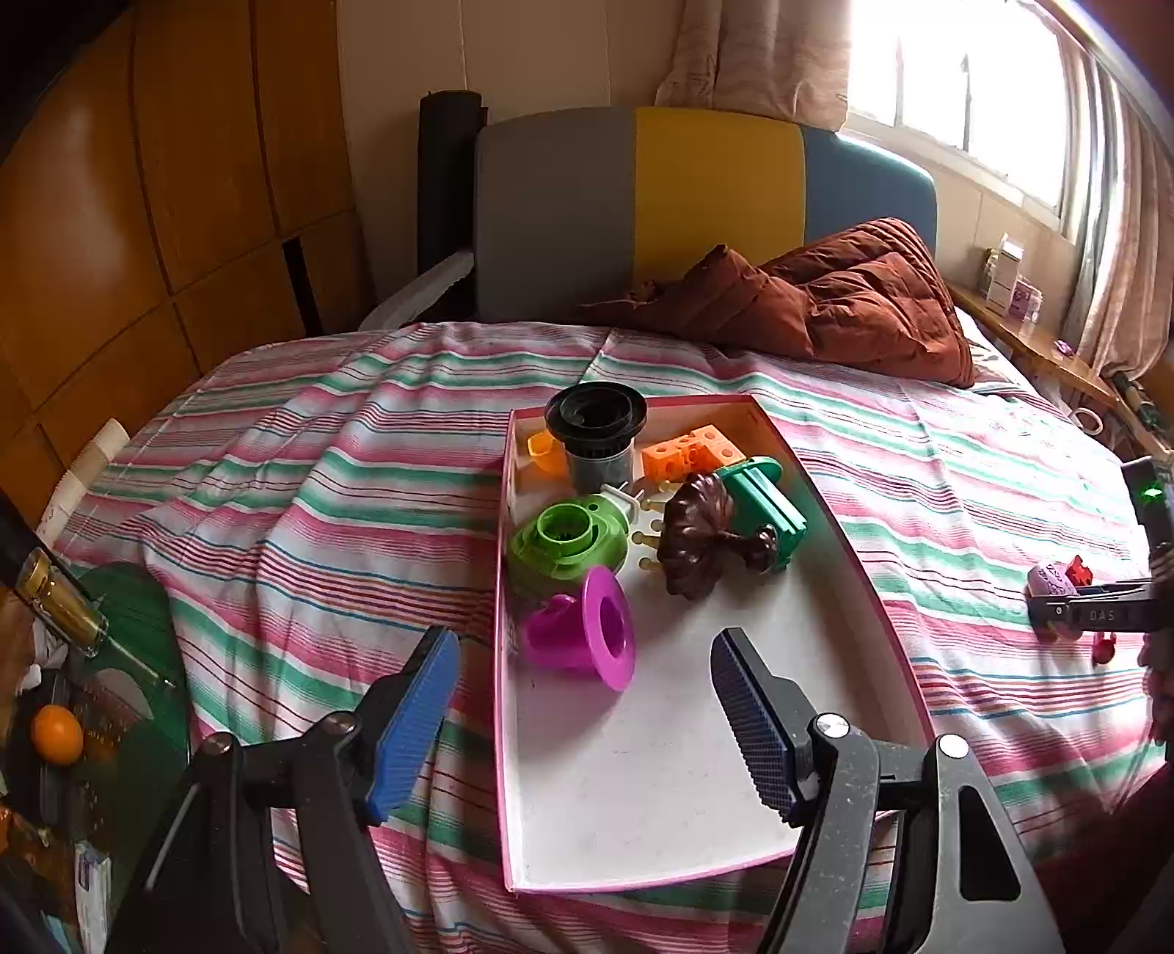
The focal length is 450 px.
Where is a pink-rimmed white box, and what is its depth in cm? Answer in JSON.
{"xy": [625, 789], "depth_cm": 16.7}
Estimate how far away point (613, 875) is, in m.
0.139
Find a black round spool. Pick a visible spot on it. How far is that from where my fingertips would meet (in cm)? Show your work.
Where the fingertips would meet: at (582, 630), depth ≈ 13.1 cm
Black round spool: at (593, 419), depth ≈ 25.3 cm
Forward = object depth − fingertip depth = 25.3 − 13.1 = 12.2 cm
Right of the fingertips ≈ 0.6 cm
Down from the fingertips ≈ -8.8 cm
Straight-line distance = √(forward² + right² + down²) = √(12.2² + 0.6² + (-8.8)²) = 15.1 cm
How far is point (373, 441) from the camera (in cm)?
36.3
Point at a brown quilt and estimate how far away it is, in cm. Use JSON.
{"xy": [862, 296], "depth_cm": 44.5}
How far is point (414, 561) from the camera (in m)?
0.268
